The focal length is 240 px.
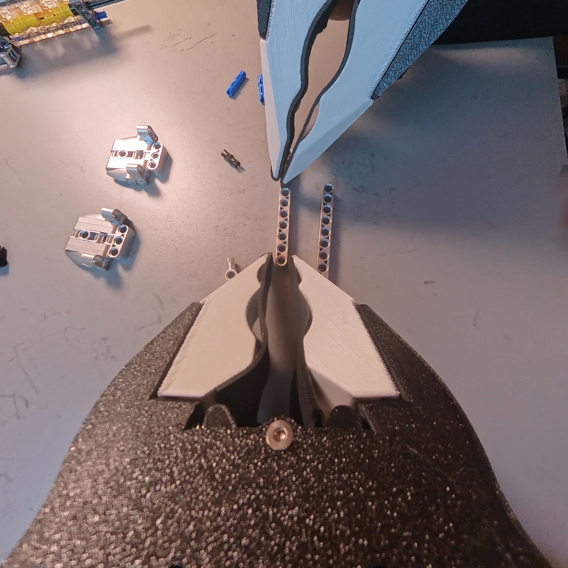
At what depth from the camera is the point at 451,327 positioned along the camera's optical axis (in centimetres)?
14.2

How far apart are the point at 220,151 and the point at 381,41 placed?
11.7cm

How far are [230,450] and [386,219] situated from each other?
15.8 cm

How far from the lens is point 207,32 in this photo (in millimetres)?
209

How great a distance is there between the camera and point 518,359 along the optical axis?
0.136 m

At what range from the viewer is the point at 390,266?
0.501ft

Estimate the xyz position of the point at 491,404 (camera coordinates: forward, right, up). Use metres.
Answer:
(0.131, 0.114, -0.066)

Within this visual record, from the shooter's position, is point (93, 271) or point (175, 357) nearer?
point (175, 357)

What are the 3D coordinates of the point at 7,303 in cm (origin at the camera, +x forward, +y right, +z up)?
(15.4, -17.9, -1.2)

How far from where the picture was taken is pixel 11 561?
0.130 feet

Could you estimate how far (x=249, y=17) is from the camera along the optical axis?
21.2 centimetres

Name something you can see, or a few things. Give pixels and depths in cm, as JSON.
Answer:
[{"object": "grey table", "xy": [430, 215], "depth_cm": 16.0}]

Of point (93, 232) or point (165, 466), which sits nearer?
point (165, 466)

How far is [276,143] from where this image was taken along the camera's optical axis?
0.464 ft

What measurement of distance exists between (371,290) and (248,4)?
11.03 inches

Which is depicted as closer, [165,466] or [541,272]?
[165,466]

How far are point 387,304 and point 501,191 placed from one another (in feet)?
0.375

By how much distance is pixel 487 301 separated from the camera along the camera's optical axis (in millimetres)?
145
